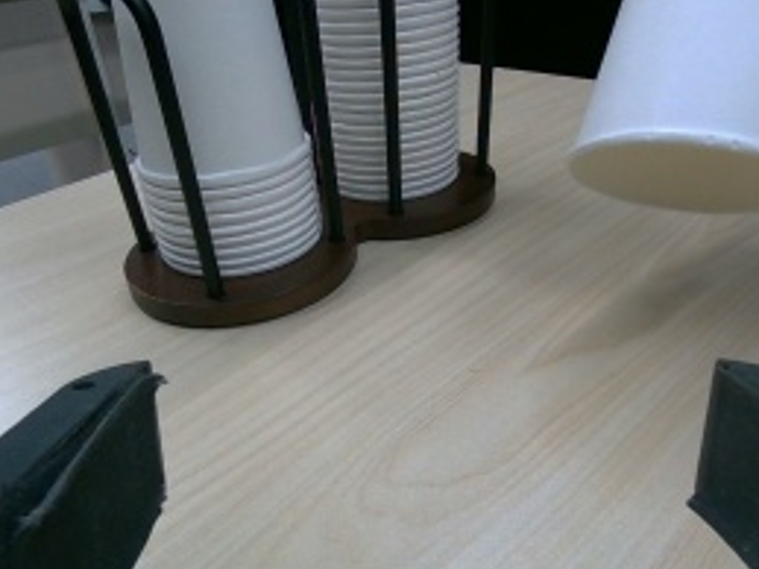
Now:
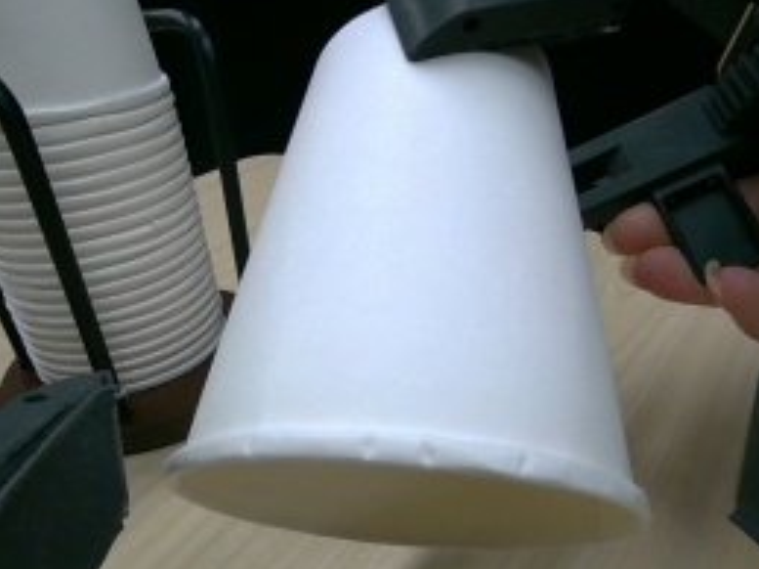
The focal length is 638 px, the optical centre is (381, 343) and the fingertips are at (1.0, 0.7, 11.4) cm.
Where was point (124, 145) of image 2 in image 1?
[433, 10]
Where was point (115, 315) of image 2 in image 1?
[410, 137]
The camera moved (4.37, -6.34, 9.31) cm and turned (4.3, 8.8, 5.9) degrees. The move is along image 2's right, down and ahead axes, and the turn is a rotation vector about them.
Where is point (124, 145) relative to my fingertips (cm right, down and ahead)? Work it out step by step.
Match in image 1: (433, 10)
Lens distortion: small
With the camera's turn undone = (433, 10) rotated by (-4.3, -8.8, -5.9) degrees = (304, 69)
Shift in x = 304 - 124 = 180 px
Pixels from centre = 304 - 381 = -77 px
Depth = (focal length * move right - pixels from centre * move ahead) / shift = (638 * 4.37 - (-77) * 9.31) / 180 = (2788.06 - (-716.87)) / 180 = 3504.93 / 180 = 19.5 cm
Right of the camera = (x - centre x) * depth / focal length = (124 - 381) * 19.5 / 638 = -7.9 cm
Down from the camera = (y - centre y) * depth / focal length = (145 - 343) * 19.5 / 638 = -6.1 cm
Offset = (right, down, depth) - fingertips = (-7.9, -6.1, 19.5) - (1.0, 0.7, 11.4) = (-8.9, -6.8, 8.1) cm
Between the fingers? no
